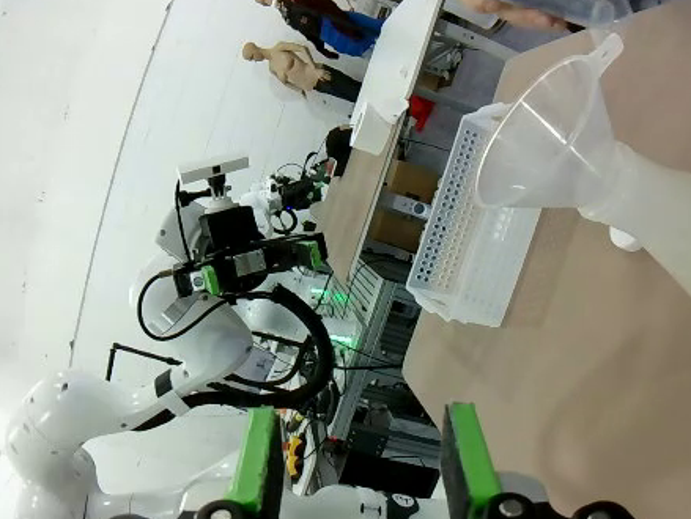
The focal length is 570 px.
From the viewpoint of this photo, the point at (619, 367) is 0.46 m away.
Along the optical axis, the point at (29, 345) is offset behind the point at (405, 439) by 2.17 m.
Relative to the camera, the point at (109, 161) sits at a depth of 4.11 m.
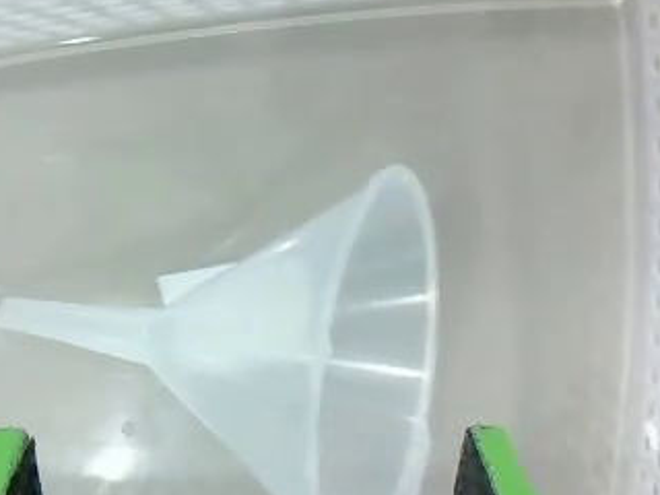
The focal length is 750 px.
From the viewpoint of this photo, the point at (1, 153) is 0.23 m away.
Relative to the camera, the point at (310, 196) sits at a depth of 0.24 m.
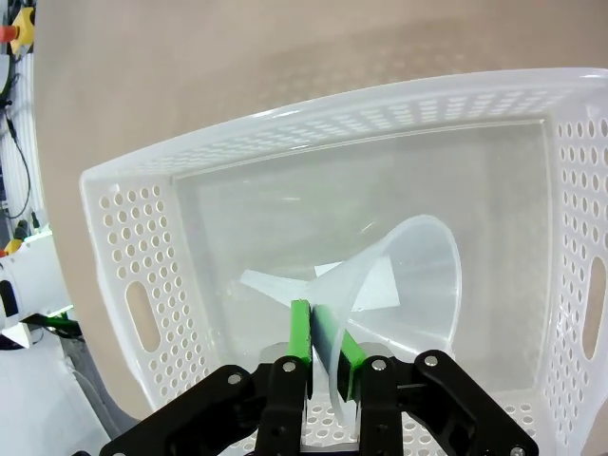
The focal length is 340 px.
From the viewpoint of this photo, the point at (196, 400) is 0.09 m away.
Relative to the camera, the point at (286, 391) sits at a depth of 0.10 m.
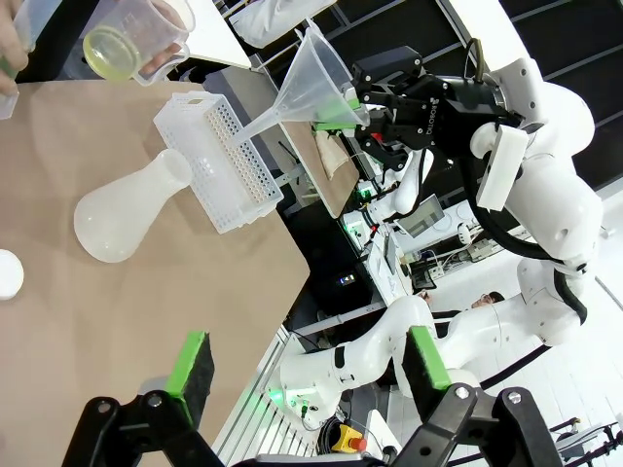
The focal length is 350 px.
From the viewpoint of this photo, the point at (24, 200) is 0.32 m away.
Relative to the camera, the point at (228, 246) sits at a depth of 0.67 m.
